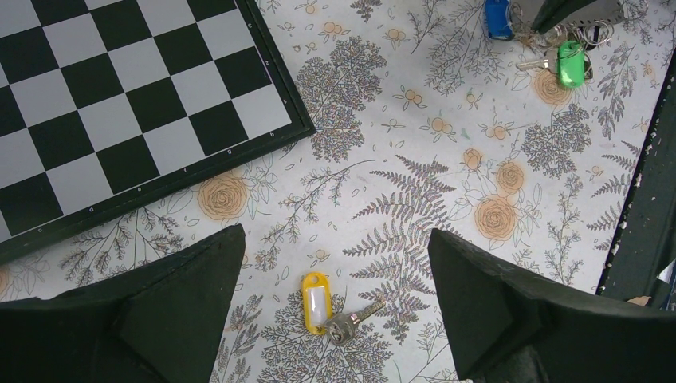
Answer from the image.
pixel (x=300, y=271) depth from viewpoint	27.9 centimetres.
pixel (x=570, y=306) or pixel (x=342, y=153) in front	Pixel (x=570, y=306).
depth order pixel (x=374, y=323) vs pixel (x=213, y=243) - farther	Pixel (x=374, y=323).
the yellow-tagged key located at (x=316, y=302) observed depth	27.2 centimetres.
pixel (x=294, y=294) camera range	27.6 centimetres.
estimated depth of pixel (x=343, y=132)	29.9 centimetres.
